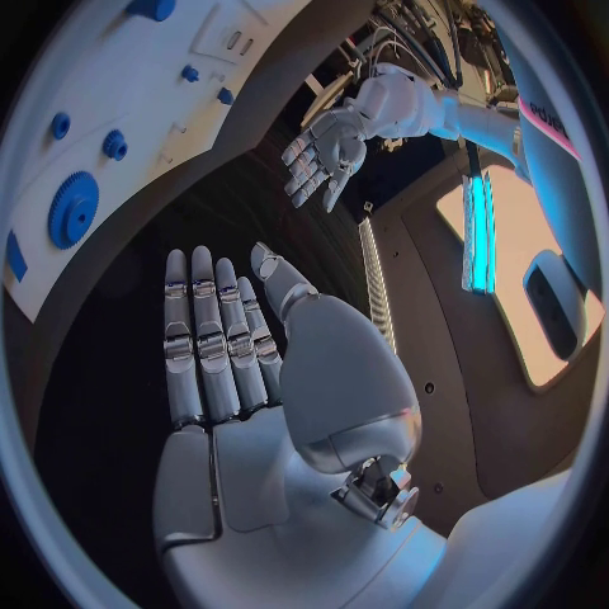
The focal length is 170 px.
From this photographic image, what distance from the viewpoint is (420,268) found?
1486 mm

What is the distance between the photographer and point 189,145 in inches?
8.02

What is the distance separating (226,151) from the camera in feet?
1.226

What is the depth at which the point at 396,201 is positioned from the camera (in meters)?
2.331

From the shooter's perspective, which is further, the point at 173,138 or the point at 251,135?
the point at 251,135

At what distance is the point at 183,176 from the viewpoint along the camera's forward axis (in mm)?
260

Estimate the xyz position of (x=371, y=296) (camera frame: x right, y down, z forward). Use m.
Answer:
(0.778, -0.070, 1.778)

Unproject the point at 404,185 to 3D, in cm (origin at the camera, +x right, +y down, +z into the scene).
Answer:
(177.0, -161.2, 232.9)

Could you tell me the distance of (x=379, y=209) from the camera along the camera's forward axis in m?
2.521

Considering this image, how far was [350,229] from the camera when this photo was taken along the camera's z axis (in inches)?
89.53

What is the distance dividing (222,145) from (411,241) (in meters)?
2.087

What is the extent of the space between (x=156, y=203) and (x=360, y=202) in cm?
284.6

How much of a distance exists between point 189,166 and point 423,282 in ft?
5.952

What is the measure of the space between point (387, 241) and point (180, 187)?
7.513ft

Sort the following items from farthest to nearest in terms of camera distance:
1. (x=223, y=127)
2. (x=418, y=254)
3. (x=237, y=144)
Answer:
1. (x=418, y=254)
2. (x=237, y=144)
3. (x=223, y=127)

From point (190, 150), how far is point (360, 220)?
9.289 feet

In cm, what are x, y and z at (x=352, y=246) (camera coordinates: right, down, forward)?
(63.0, -55.6, 197.0)

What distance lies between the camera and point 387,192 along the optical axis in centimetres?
240.0

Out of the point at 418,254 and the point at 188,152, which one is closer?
the point at 188,152

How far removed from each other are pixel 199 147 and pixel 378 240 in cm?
235.0

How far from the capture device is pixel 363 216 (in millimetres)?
2582

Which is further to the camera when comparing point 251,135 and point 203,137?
point 251,135

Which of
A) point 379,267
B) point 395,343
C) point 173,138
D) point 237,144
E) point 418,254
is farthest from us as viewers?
point 379,267
